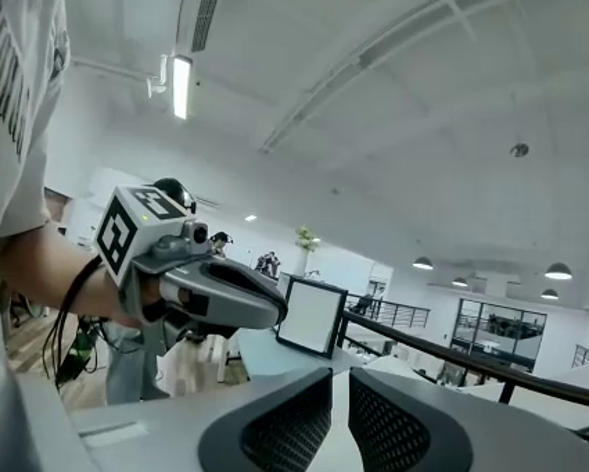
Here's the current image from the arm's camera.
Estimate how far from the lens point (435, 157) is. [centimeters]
roughly 285.0 cm
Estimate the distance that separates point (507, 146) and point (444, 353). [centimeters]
roughly 296.1 cm
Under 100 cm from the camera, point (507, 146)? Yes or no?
no
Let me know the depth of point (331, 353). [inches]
roughly 46.3 in
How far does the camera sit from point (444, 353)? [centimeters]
roughly 92.4 cm
